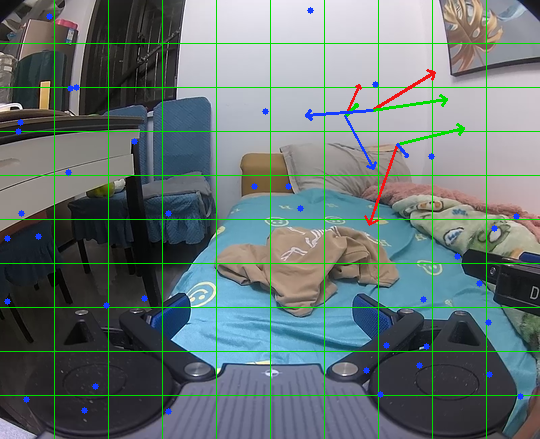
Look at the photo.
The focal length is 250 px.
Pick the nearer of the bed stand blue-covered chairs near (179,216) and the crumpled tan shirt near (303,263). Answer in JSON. {"answer": "crumpled tan shirt"}
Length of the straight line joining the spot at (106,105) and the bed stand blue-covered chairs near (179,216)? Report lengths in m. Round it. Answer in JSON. {"answer_m": 1.11}
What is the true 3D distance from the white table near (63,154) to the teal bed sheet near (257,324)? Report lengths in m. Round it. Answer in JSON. {"answer_m": 0.54}
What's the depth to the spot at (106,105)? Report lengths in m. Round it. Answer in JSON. {"answer_m": 1.30}
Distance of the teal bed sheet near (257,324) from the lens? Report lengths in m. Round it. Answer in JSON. {"answer_m": 0.38}
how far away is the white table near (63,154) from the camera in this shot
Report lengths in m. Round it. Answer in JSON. {"answer_m": 0.39}
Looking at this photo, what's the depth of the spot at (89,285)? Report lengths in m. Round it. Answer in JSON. {"answer_m": 1.11}
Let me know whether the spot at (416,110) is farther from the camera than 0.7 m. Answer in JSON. {"answer": true}
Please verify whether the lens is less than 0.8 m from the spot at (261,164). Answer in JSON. {"answer": false}
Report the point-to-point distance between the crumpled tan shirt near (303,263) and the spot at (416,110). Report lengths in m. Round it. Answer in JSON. {"answer_m": 1.31}
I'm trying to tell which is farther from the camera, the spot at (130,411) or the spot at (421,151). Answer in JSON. {"answer": "spot at (421,151)"}
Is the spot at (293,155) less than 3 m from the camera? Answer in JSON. {"answer": true}
